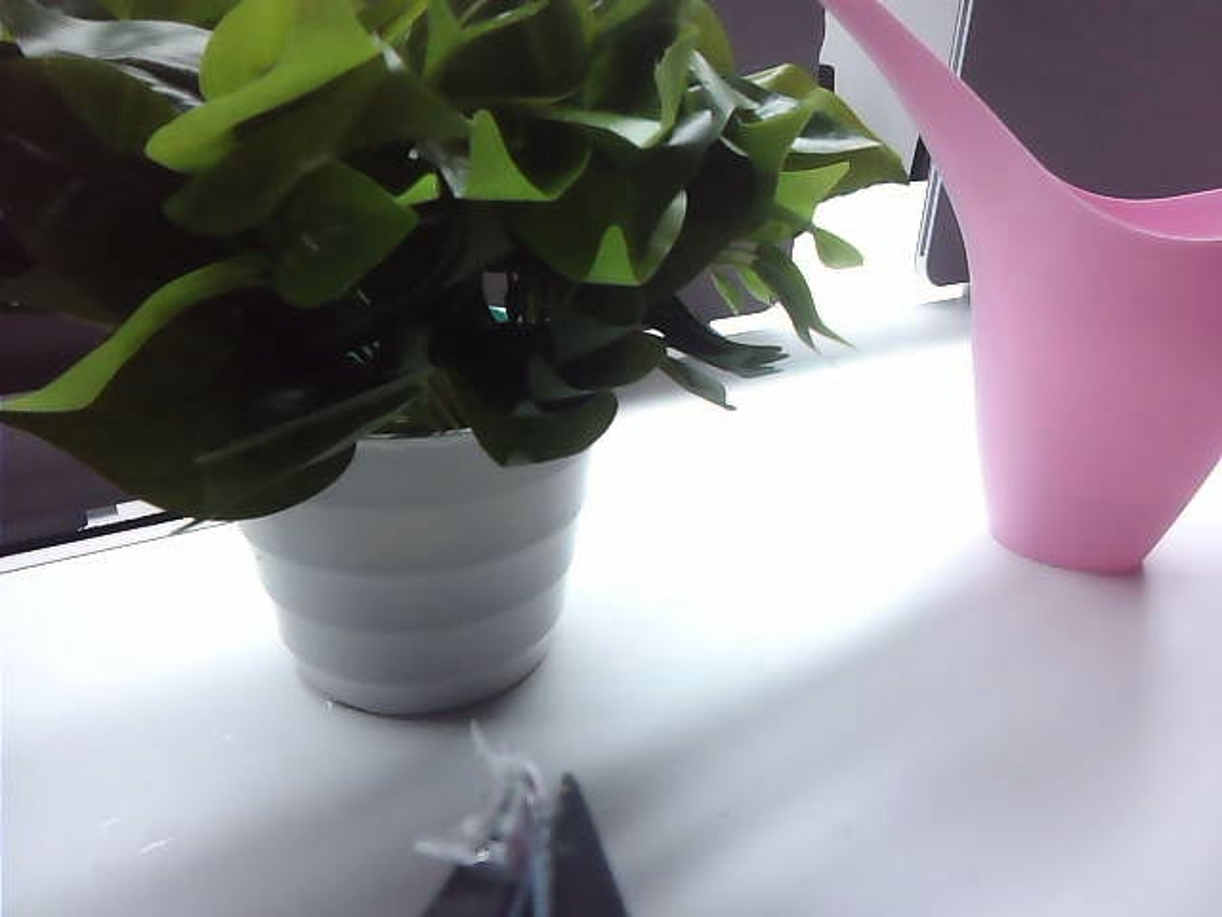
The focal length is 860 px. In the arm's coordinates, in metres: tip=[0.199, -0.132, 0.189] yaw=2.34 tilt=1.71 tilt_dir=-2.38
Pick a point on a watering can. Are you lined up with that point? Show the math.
Watering can: pixel (1096, 291)
Spot straight below the gripper: below the picture
Error right in the picture ≈ 0.211 m
Error up in the picture ≈ 0.304 m
Picture right, in the arm's axes = (cos(yaw), sin(yaw)) = (cos(2.34), sin(2.34)) = (-0.696, 0.718)
Picture up, in the arm's axes = (-sin(yaw), cos(yaw)) = (-0.718, -0.696)
Move = error right × picture right + error up × picture up = 0.211 × (-0.696, 0.718) + 0.304 × (-0.718, -0.696) = (-0.365, -0.060) m
Goal = tip + move = (0.199, -0.132) + (-0.365, -0.060) = (-0.166, -0.192) m
Length of the move = √((-0.365)² + (-0.060)²) = 0.370 m
Lined up (within 0.02 m)? 0.370 ≥ 0.02, so no
